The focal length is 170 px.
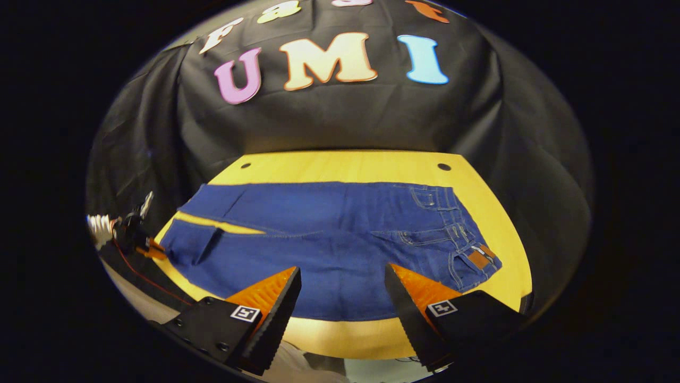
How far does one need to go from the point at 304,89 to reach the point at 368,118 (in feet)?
0.877

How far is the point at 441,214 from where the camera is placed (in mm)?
323

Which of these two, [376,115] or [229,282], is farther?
[376,115]

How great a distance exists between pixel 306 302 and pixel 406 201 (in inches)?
12.57

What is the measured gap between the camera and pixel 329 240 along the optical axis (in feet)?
1.054

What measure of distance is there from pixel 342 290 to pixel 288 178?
0.420 meters

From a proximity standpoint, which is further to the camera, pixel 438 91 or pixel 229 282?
pixel 438 91

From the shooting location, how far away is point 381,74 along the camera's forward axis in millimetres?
425

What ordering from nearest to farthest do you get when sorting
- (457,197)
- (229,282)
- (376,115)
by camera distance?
(229,282) → (457,197) → (376,115)

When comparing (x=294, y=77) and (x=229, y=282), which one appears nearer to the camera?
(x=229, y=282)

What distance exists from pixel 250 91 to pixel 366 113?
487 mm

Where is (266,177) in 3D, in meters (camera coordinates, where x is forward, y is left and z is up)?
(0.558, 0.262, 0.073)

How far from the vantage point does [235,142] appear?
669 mm

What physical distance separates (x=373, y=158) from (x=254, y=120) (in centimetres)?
52.9

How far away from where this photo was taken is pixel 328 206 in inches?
15.94

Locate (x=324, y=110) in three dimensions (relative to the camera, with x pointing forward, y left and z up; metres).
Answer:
(0.544, 0.059, 0.350)

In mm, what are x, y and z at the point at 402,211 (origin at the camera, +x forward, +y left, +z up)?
(358, -139, -40)

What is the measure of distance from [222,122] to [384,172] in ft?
2.510

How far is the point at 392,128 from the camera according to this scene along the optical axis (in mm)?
555

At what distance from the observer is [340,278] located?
10.05 inches

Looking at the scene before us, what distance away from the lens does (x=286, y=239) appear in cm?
33.3

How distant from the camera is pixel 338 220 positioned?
0.363 m

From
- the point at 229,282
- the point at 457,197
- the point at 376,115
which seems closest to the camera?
the point at 229,282
